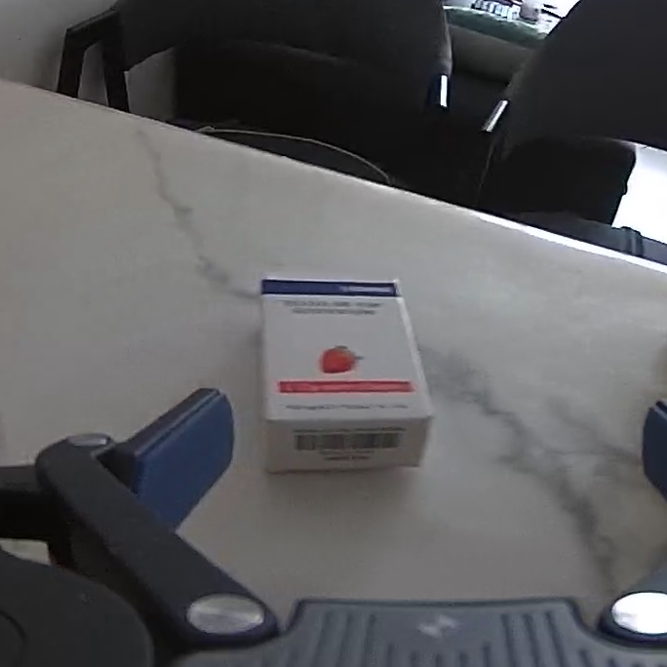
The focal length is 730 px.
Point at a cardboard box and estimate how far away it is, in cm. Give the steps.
Position in the image: (348, 403)
Edges: (264, 375), (423, 371)
Apparent span = √((423 − 264)² + (375 − 371)²) = 159 px
Actual span ≈ 5.9 cm
Distance = focal length × actual span / apparent span = 730 × 5.9 / 159 = 27.1 cm
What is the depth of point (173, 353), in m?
0.291
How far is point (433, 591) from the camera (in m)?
0.224
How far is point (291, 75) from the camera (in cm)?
109.5
